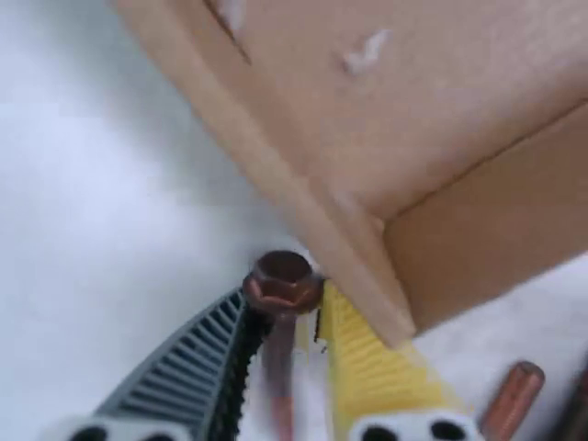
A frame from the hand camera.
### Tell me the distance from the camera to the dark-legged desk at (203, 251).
no dark-legged desk visible

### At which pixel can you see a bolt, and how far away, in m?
(282, 280), 0.109 m

